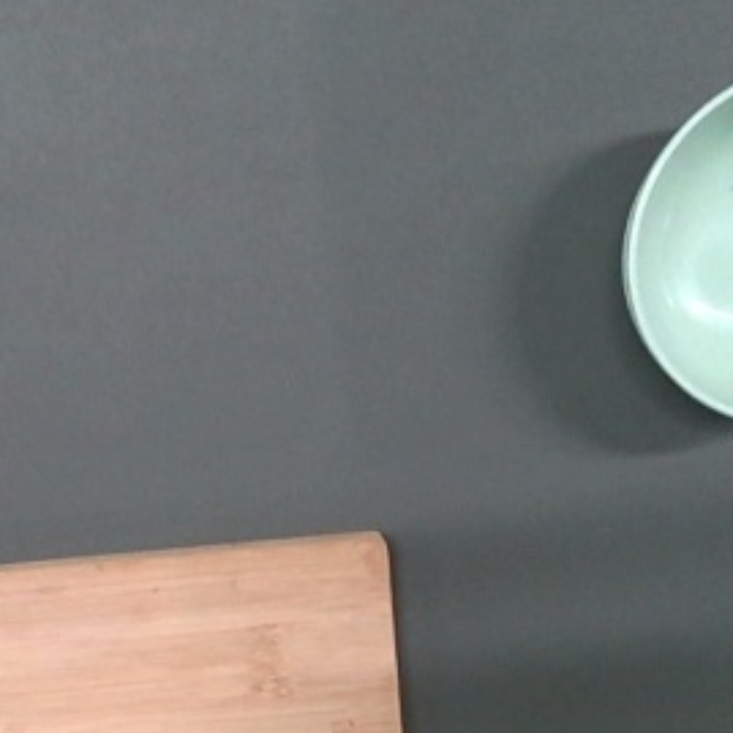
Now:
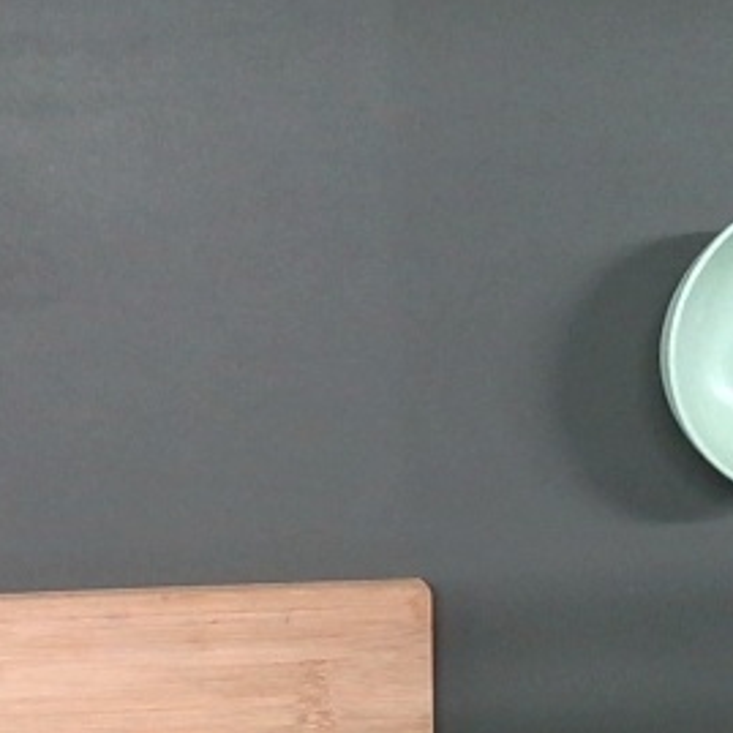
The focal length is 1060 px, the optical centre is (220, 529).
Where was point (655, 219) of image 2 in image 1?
[612, 118]
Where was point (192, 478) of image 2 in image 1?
[121, 436]
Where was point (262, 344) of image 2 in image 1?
[187, 286]
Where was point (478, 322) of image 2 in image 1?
[422, 247]
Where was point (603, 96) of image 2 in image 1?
out of view
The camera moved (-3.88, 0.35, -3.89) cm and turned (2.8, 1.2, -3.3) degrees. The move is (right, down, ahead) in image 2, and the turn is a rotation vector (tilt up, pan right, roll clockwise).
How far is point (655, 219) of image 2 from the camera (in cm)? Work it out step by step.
Match in image 1: (612, 118)
Lens distortion: small
Without the rotation = (612, 118) rotated by (-2.8, -1.2, 3.3) degrees = (602, 201)
Parallax in x = 602 - 655 = -53 px
Pixels from centre = 602 - 220 = 382 px
Depth = (focal length * move right - pixels from centre * move ahead) / parallax = (1060 * (-3.88) - 382 * (-3.89)) / (-53) = (-4112.8 - (-1485.98)) / (-53) = -2626.82 / (-53) = 49.6 cm
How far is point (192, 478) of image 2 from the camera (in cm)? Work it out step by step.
Match in image 1: (121, 436)
Lens distortion: small
Without the rotation = (121, 436) rotated by (-2.8, -1.2, 3.3) degrees = (103, 482)
Parallax in x = 103 - 192 = -89 px
Pixels from centre = 103 - 220 = -117 px
Depth = (focal length * move right - pixels from centre * move ahead) / parallax = (1060 * (-3.88) - (-117) * (-3.89)) / (-89) = (-4112.8 - 455.13) / (-89) = -4567.93 / (-89) = 51.3 cm
